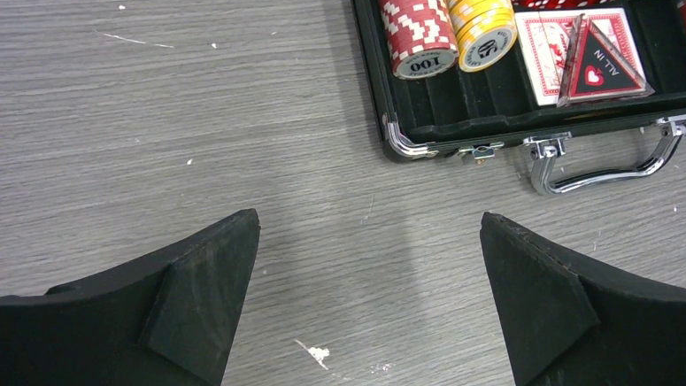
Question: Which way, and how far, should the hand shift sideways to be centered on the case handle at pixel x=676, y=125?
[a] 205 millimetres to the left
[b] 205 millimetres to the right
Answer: b

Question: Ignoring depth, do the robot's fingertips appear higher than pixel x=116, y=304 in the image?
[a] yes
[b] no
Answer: a

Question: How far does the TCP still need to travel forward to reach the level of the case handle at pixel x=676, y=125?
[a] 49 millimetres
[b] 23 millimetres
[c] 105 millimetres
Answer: c

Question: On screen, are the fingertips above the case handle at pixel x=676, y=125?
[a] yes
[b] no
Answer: b

